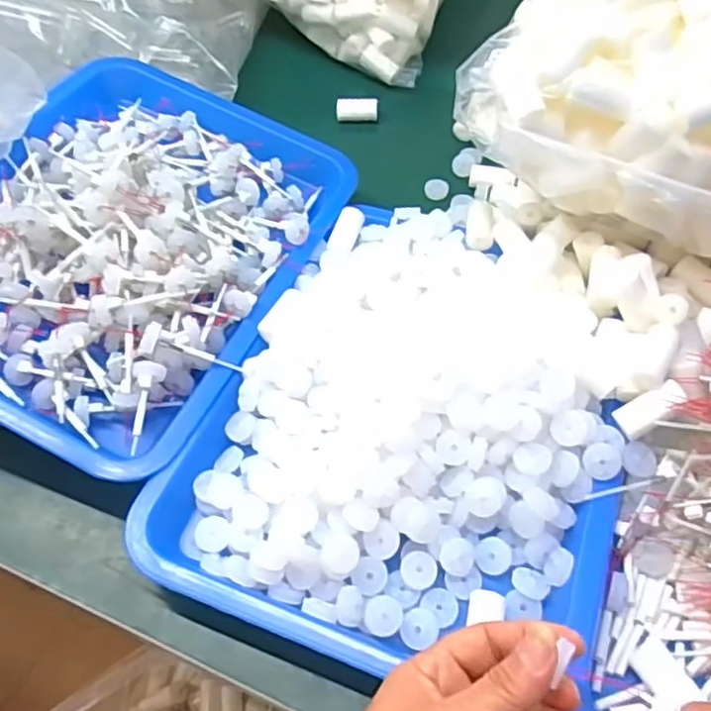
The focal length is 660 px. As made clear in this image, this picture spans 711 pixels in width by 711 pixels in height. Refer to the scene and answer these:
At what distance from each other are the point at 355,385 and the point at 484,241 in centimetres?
16.4

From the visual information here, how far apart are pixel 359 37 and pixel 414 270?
337mm

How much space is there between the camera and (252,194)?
1.720ft

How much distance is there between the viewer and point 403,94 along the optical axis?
0.690 m

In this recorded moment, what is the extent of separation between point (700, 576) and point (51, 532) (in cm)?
38.6

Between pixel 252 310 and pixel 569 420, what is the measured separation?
8.84 inches

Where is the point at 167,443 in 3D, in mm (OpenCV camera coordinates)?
(-118, 55, 414)

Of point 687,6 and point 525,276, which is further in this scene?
point 525,276

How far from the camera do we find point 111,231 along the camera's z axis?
0.448m

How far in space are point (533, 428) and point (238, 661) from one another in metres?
0.211

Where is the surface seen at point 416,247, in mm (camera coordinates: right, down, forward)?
(46, -82, 501)

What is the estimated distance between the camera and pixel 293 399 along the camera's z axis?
0.427 metres

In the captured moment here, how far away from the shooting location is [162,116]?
57.0cm

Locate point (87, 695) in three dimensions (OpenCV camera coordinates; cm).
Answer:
(-20.7, 26.3, 51.0)

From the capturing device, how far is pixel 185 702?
65.3cm

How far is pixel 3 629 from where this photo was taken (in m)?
1.102

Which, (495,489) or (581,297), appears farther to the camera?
(581,297)

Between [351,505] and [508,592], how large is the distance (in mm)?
101

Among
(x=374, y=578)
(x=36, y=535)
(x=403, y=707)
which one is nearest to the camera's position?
(x=403, y=707)

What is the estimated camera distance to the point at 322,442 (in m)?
0.400

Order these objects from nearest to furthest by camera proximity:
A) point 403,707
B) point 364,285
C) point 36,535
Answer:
point 403,707 < point 36,535 < point 364,285

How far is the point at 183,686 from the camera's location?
0.662 m

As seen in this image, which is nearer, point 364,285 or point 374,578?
point 374,578
